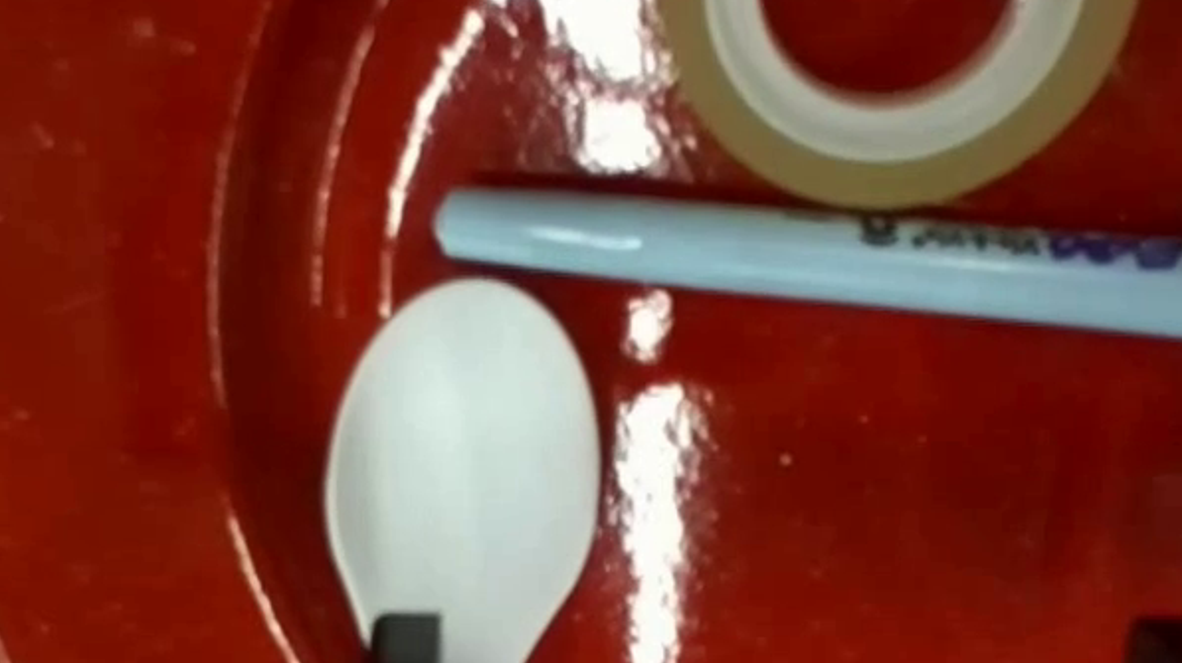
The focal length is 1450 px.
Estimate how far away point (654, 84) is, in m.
0.159
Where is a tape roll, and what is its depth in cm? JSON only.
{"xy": [866, 151], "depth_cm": 15.3}
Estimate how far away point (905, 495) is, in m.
0.177
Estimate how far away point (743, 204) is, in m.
0.163
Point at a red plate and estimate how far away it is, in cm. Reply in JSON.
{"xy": [268, 22], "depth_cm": 15.6}
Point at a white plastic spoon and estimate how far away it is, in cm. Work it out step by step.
Location: (462, 468)
Endpoints: (327, 520), (571, 590)
Size in pixels = √((571 − 327)² + (590 − 520)²) = 254 px
Real size ≈ 3.2 cm
Distance from the camera = focal length × real size / size in pixels = 1450 × 3.2 / 254 = 18.3 cm
